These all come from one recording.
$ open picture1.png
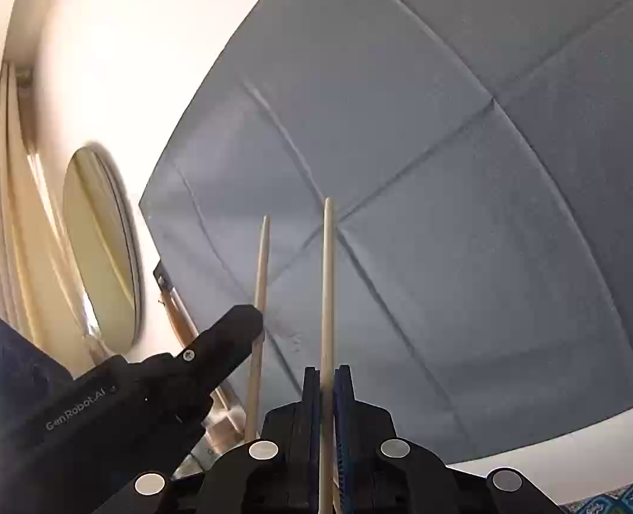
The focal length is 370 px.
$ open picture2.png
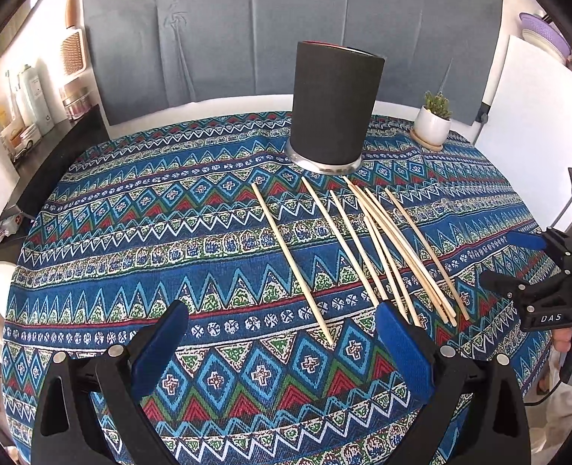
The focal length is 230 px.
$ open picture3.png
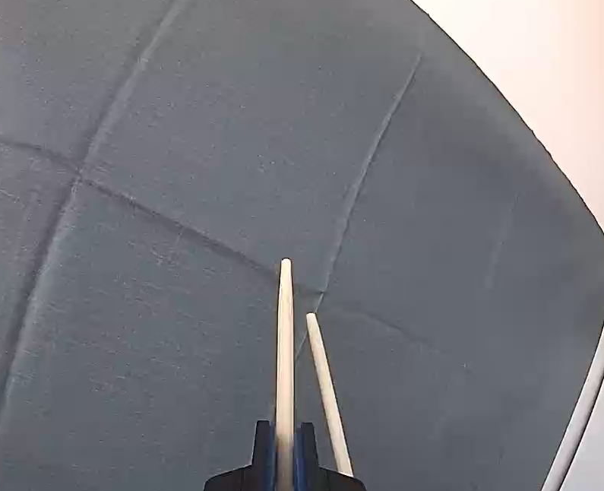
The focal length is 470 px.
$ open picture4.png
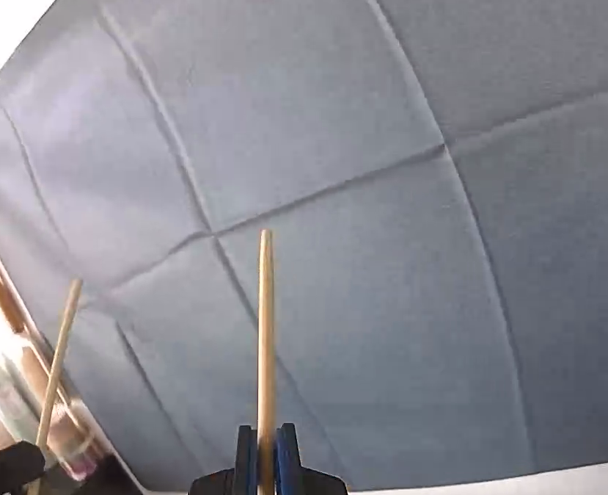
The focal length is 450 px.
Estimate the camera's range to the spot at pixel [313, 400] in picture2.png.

138 millimeters

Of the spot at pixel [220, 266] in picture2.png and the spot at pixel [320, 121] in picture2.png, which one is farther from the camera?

The spot at pixel [320, 121] in picture2.png

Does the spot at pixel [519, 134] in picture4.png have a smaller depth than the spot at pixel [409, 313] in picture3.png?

Yes

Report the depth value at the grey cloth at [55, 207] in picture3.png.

268 millimeters

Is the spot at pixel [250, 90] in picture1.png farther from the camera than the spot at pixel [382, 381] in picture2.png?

Yes

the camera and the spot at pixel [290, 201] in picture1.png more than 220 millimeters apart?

Yes

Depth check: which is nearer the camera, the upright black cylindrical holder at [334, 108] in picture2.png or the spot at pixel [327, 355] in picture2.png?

The spot at pixel [327, 355] in picture2.png

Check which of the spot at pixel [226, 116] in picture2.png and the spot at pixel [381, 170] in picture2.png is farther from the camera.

The spot at pixel [226, 116] in picture2.png

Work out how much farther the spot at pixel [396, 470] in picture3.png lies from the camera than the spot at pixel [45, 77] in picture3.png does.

180 millimeters

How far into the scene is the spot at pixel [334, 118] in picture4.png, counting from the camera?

322 millimeters

